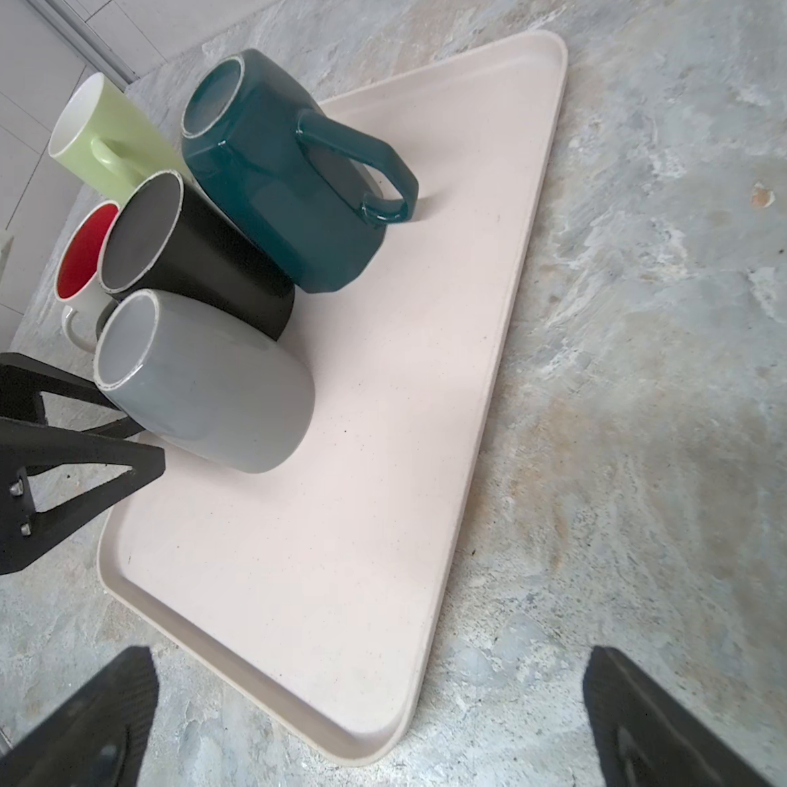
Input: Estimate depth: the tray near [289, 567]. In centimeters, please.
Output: 26.2 centimeters
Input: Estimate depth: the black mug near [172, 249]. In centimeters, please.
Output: 25.8 centimeters
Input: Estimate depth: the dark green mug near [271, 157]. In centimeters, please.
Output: 23.8 centimeters
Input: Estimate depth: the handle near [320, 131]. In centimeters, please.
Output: 23.7 centimeters
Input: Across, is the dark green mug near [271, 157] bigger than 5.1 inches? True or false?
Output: false
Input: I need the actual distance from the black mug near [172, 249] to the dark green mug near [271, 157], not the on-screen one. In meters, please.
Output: 0.075 meters
